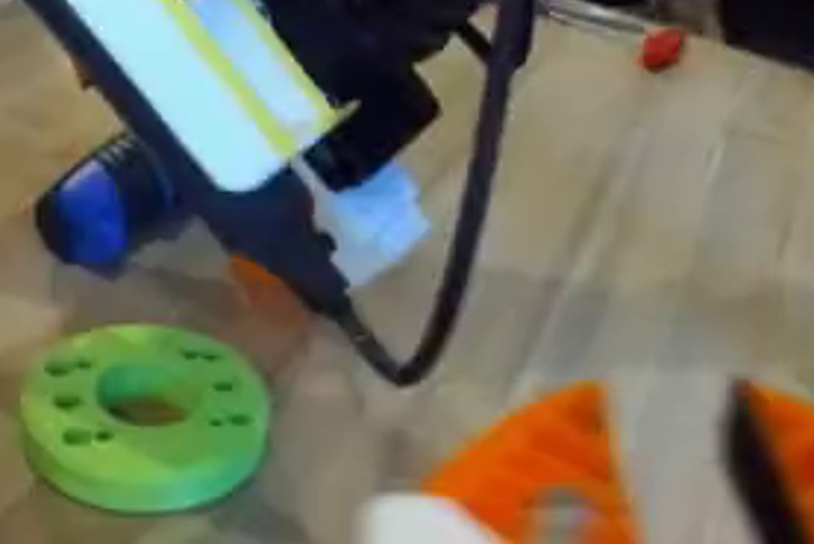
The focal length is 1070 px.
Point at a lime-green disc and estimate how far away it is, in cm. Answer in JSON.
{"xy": [142, 395], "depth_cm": 41.2}
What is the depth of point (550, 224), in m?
0.60
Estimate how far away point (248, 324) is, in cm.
46.7
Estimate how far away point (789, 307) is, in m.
0.57
